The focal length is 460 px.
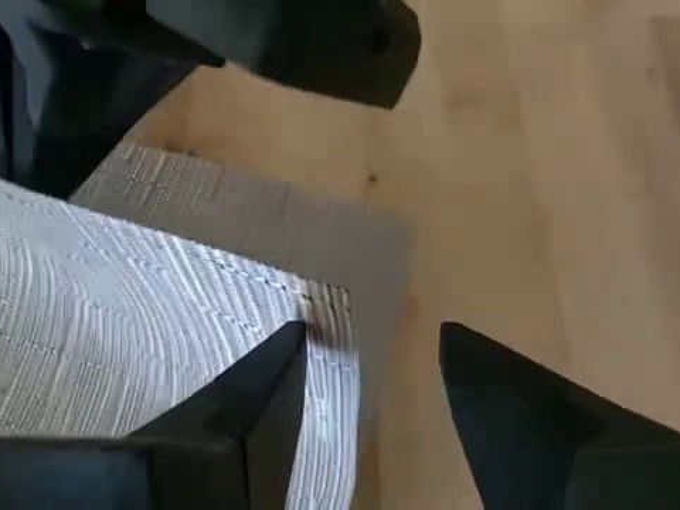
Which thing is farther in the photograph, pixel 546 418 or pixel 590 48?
pixel 590 48

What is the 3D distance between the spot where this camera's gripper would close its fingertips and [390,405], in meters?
0.088

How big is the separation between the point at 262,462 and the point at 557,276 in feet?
0.633

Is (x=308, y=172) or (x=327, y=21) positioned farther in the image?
(x=308, y=172)

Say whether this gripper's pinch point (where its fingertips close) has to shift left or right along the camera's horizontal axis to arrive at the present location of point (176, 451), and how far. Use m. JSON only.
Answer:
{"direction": "left", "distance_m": 0.021}

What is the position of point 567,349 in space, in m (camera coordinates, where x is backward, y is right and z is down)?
(-0.206, 0.102, 0.042)

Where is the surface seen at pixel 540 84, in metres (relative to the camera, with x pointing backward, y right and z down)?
(-0.258, 0.112, -0.096)

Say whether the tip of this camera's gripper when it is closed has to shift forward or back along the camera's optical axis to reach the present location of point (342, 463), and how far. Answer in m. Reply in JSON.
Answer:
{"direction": "forward", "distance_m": 0.051}

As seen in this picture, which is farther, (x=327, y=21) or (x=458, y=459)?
(x=458, y=459)

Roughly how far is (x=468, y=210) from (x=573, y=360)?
0.271ft

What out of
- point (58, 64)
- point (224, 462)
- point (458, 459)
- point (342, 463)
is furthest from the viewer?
point (458, 459)

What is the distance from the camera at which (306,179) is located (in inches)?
8.67

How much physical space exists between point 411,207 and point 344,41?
0.492 feet

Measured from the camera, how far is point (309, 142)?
0.229m

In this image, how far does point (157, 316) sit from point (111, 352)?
0.083 feet

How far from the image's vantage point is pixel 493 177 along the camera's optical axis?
0.232m

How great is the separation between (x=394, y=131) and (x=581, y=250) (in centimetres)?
10.9

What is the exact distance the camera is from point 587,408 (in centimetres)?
6.5

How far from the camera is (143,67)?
129 mm

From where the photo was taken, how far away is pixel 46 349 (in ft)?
0.589

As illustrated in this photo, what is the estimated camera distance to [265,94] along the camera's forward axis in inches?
9.31

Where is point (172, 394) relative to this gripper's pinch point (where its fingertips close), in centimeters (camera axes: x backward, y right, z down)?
(-6.2, -7.2, 3.3)

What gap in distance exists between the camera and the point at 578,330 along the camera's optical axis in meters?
0.210

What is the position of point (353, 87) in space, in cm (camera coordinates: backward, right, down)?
(-8.6, 0.2, -3.1)

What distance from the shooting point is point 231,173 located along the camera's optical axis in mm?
217

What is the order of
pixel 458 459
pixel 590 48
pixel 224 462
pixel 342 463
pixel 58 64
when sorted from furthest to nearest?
1. pixel 590 48
2. pixel 458 459
3. pixel 342 463
4. pixel 58 64
5. pixel 224 462
